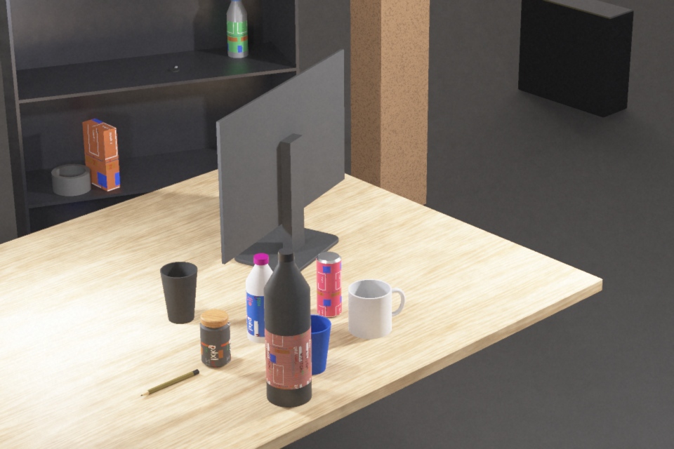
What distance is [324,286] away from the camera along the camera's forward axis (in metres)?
3.523

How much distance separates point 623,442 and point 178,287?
139.9cm

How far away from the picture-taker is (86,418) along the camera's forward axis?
3.194 metres

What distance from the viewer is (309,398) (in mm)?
3248

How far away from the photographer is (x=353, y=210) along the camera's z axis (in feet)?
13.328

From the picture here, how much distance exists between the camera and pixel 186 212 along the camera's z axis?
4054 mm

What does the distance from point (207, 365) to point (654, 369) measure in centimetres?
170.4

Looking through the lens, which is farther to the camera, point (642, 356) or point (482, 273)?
point (642, 356)

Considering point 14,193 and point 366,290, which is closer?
point 366,290

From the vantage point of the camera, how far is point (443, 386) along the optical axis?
455.9cm

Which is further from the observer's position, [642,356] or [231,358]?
[642,356]

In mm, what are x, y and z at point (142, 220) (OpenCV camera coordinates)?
(-465, -9, 4015)

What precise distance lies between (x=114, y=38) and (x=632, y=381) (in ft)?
5.481

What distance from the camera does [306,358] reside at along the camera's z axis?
320.0cm

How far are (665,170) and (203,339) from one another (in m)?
2.963

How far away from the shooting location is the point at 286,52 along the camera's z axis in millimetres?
4413

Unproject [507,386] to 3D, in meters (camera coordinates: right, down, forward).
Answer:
(0.463, 0.438, 4.560)
